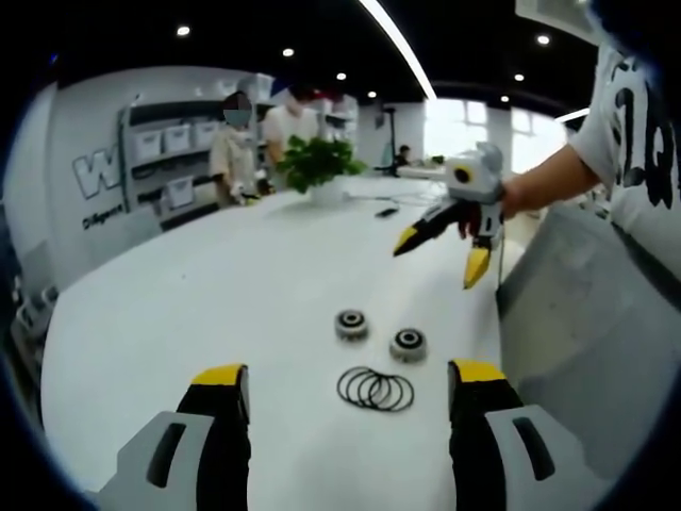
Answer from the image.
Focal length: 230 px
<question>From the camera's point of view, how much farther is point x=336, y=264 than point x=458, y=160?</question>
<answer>Approx. 7.4 inches</answer>
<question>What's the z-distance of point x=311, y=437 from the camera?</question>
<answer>Approx. 6.0 inches</answer>
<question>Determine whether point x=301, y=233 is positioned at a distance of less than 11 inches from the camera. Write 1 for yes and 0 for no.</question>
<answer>0</answer>
